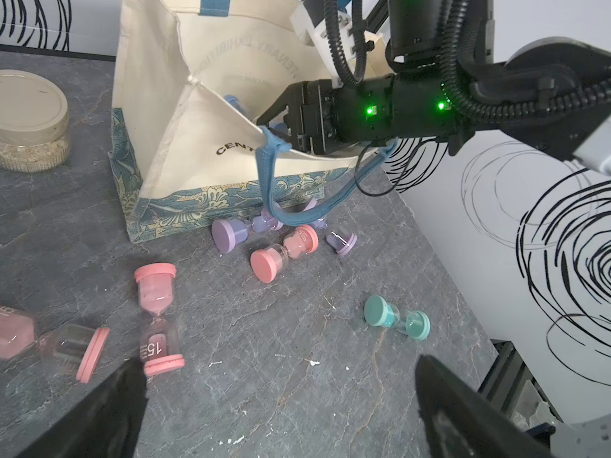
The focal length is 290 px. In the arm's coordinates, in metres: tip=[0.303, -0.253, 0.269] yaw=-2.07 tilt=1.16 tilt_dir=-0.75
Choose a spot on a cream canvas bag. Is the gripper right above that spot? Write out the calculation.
Cream canvas bag: at (182, 128)
Going straight down, the gripper lands at: (147, 403)
Gap right in the image: about -0.043 m, ignoring height (the point only appears right of the landing spot because of the viewpoint)
Gap up in the image: about 0.167 m
Image right, in the arm's axes = (cos(yaw), sin(yaw)) = (cos(-2.07), sin(-2.07)) = (-0.479, -0.878)
Image up, in the arm's axes = (-sin(yaw), cos(yaw)) = (0.878, -0.479)
Move = gap right * image right + gap up * image up = -0.043 * (-0.479, -0.878) + 0.167 * (0.878, -0.479) = (0.167, -0.042) m
Target = tip + move = (0.303, -0.253) + (0.167, -0.042) = (0.470, -0.295) m
Distance to move = sqrt(0.167^2 + (-0.042)^2) = 0.172 m
Lined up (within 0.02 m)? 0.172 >= 0.02, so no
